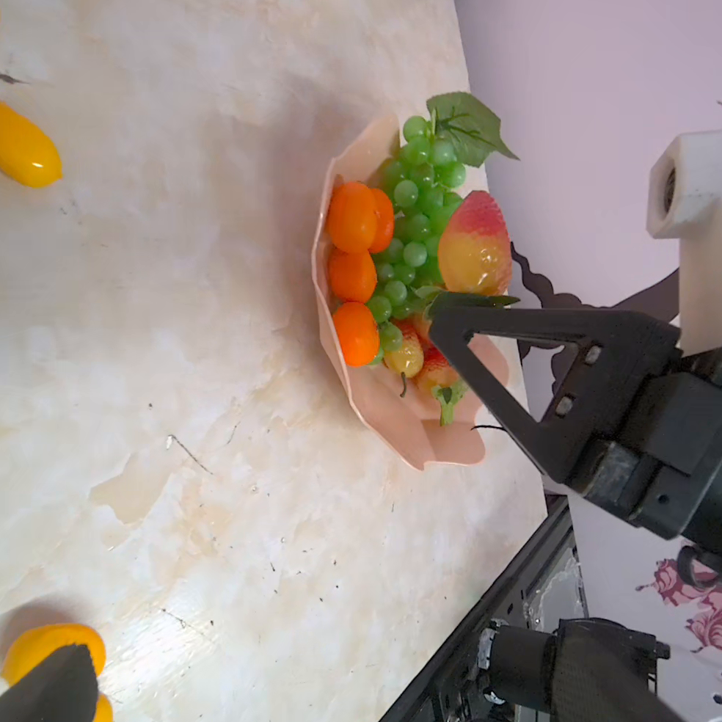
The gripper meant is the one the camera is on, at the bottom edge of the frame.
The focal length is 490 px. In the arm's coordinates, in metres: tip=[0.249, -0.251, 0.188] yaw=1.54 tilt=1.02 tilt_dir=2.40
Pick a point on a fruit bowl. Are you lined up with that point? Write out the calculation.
Fruit bowl: pixel (399, 416)
Spot straight below the gripper: (25, 592)
Gap right in the image ≈ 0.247 m
Gap up in the image ≈ 0.104 m
Image right, in the arm's axes = (cos(yaw), sin(yaw)) = (cos(1.54), sin(1.54)) = (0.031, 1.000)
Image up, in the arm's axes = (-sin(yaw), cos(yaw)) = (-1.000, 0.031)
Move = gap right × image right + gap up × image up = 0.247 × (0.031, 1.000) + 0.104 × (-1.000, 0.031) = (-0.096, 0.250) m
New position = tip + move = (0.249, -0.251) + (-0.096, 0.250) = (0.153, -0.001) m
Distance to move = √((-0.096)² + 0.250²) = 0.268 m
Lined up (within 0.02 m)? 0.268 ≥ 0.02, so no
